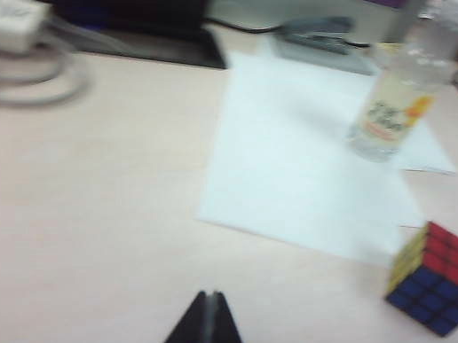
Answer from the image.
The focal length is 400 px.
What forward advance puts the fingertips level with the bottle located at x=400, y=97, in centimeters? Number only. 35.2
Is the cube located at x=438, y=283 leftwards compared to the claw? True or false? False
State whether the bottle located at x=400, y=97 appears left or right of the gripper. right
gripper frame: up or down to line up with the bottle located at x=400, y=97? down
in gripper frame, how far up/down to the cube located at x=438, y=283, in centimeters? down by 17.5
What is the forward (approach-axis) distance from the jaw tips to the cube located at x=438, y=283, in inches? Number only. 6.2
